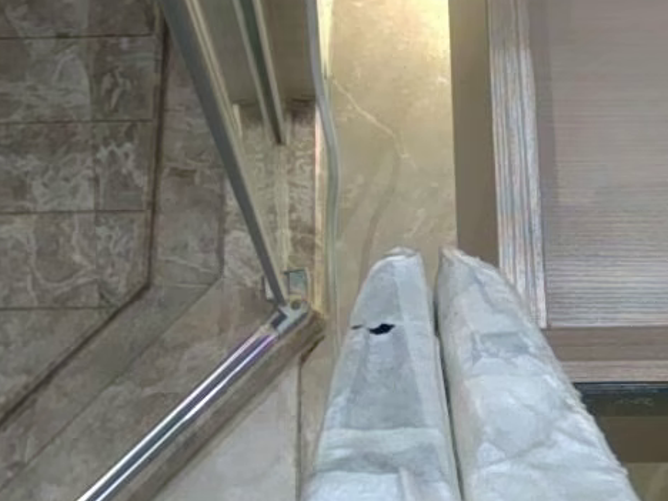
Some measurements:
Query: Check: the point at (580, 84) nearer than 0.83 metres to camera?
Result: Yes.
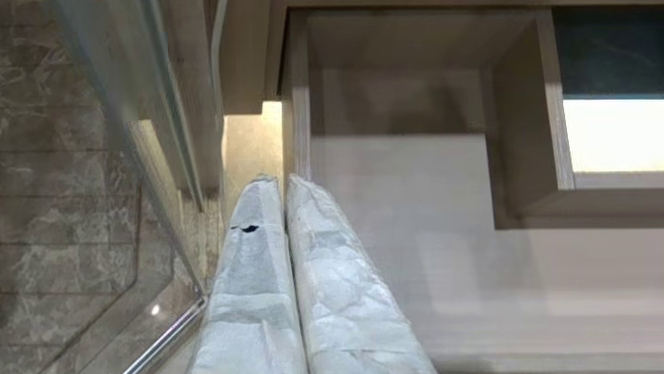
Query: Check: the point at (658, 173) nearer than 0.4 metres to camera?
Result: No.
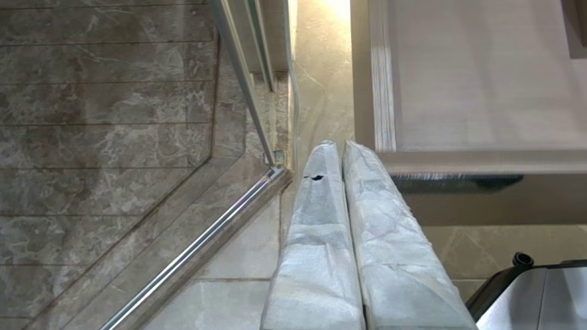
Query: Check: the point at (405, 25) nearer than 0.6 metres to camera?
Result: Yes.
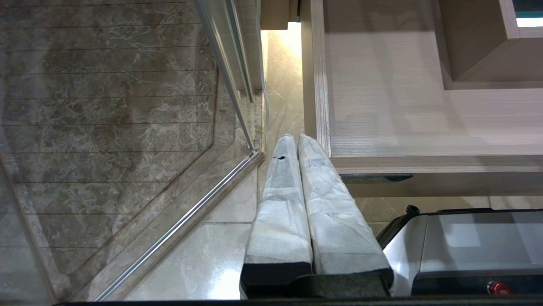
Query: Check: the point at (242, 172) nearer than 0.3 metres to camera?
Result: No.
